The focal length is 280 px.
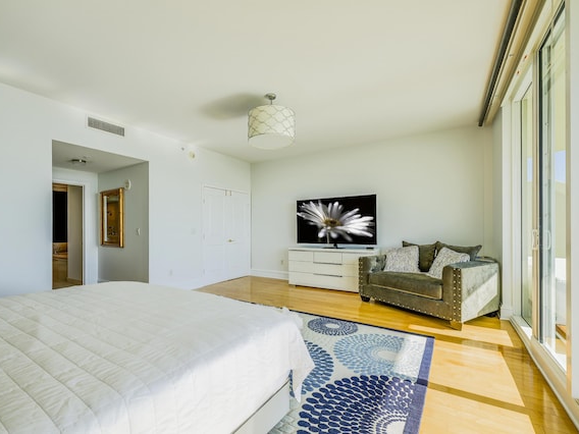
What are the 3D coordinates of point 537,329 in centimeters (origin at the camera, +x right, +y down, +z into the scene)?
(205, 93, 238)

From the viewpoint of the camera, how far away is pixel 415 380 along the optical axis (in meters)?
2.06

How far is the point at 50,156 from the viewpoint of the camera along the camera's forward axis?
10.5 ft

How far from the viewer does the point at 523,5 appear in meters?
1.92

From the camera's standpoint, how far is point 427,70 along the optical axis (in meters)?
2.74

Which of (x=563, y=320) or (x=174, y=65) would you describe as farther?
(x=174, y=65)

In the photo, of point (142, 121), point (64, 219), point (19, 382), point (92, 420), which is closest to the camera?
point (92, 420)

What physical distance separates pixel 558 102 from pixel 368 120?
2.15 m

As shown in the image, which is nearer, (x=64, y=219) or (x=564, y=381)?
(x=564, y=381)

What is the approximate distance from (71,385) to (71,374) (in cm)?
8

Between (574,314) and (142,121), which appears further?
(142,121)

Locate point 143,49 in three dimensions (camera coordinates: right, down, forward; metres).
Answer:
(-1.25, -1.43, 2.33)

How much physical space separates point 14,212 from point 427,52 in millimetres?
4412

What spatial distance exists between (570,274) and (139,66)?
3571 millimetres

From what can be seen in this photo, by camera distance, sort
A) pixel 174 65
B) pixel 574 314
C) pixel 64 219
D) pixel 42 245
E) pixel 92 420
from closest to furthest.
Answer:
pixel 92 420
pixel 574 314
pixel 174 65
pixel 42 245
pixel 64 219

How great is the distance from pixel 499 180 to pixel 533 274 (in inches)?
59.1

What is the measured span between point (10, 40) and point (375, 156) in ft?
15.5

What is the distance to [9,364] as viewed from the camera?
99cm

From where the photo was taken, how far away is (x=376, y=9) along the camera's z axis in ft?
6.43

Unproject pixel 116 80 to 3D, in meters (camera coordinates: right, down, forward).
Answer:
(-1.78, -1.40, 2.81)

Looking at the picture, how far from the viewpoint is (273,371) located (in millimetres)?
1393

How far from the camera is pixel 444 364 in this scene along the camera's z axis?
7.58 ft

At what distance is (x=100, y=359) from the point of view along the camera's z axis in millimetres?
1029
